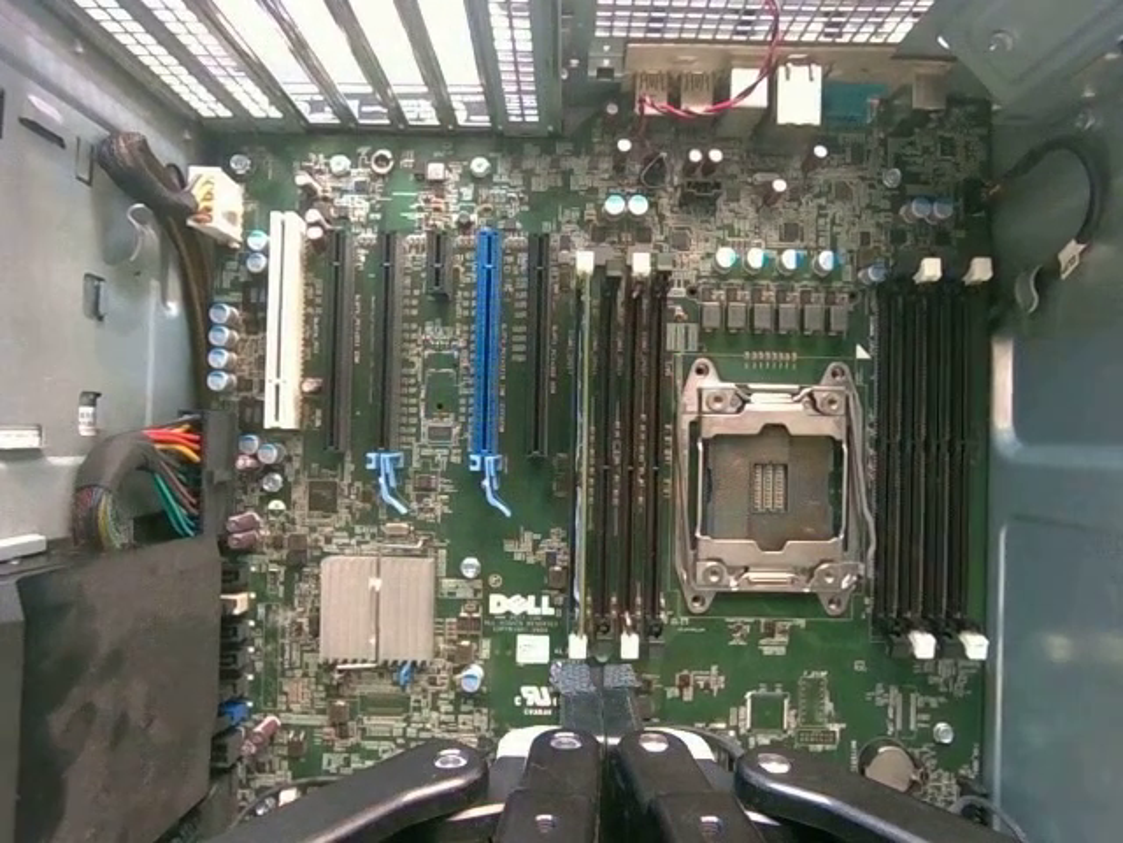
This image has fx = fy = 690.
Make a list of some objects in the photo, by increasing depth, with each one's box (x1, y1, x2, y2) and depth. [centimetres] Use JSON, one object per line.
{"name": "black plastic cover", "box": [0, 537, 219, 843], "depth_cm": 20.0}
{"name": "multicolored wire bundle", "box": [72, 416, 202, 550], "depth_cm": 25.3}
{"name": "green computer motherboard", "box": [218, 102, 990, 801], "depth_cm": 27.2}
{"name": "blue PCIe slot", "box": [469, 228, 511, 516], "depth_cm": 27.4}
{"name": "white PCI slot", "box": [263, 213, 305, 430], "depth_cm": 27.5}
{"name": "black PCIe slot", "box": [370, 232, 398, 450], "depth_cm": 27.6}
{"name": "black PCIe slot", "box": [325, 228, 356, 451], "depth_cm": 27.8}
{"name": "black RAM slot", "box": [425, 230, 451, 299], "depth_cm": 27.9}
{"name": "black RAM slot", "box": [874, 285, 897, 627], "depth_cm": 27.9}
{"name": "black PCIe slot", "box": [526, 234, 551, 457], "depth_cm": 28.0}
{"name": "black PCIe slot", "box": [618, 283, 646, 618], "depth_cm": 28.3}
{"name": "black RAM slot", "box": [953, 285, 991, 629], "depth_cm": 28.3}

